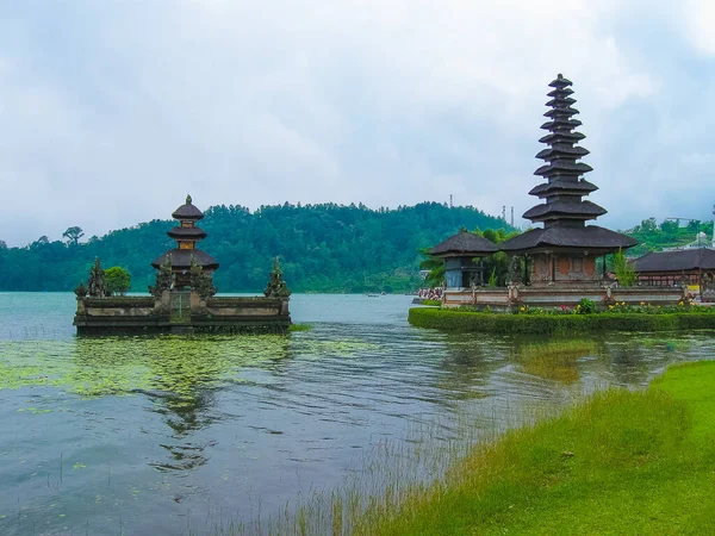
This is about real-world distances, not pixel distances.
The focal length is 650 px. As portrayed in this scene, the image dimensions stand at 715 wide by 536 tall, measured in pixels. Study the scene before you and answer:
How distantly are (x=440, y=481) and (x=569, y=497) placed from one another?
2.09m

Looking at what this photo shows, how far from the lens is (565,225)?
158 feet

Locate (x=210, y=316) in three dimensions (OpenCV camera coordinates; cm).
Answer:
(-892, 293, 3950)

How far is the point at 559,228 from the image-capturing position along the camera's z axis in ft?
154

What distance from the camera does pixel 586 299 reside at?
39.4m

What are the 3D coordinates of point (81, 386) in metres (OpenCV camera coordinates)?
(-8.00, 3.44, 18.91)

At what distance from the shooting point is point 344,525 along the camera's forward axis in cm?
839

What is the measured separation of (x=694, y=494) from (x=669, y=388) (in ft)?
27.7

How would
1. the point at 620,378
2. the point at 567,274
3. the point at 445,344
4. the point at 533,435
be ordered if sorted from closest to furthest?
the point at 533,435 < the point at 620,378 < the point at 445,344 < the point at 567,274

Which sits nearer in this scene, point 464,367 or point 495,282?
point 464,367

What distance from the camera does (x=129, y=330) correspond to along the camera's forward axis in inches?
1528

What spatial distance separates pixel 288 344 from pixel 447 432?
2010 centimetres

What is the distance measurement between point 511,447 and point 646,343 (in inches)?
870

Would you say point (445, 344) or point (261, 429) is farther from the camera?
point (445, 344)

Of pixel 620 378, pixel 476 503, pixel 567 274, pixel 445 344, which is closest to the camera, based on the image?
pixel 476 503

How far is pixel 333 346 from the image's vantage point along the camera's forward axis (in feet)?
107

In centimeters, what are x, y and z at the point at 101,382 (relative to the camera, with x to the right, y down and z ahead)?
(-767, 345, 1955)

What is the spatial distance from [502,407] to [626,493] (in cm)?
712

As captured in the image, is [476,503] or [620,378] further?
[620,378]

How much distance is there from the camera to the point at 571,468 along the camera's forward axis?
972 cm

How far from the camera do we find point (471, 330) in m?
39.4

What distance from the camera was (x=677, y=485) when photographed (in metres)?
8.23

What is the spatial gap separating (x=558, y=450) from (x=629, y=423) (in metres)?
2.01
